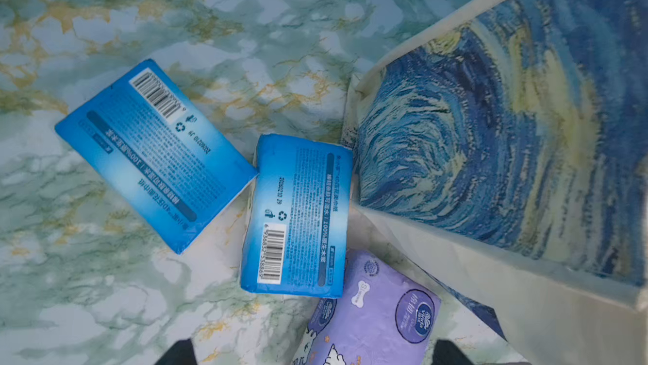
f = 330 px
If a grasp were aimed at the exact centre of this view, on which side of the gripper would the blue pack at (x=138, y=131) be, right or left?
Answer:
left
Splitting the photo into two halves along a vertical line through the gripper, is the blue pack found in the left or right part?
Answer:
left
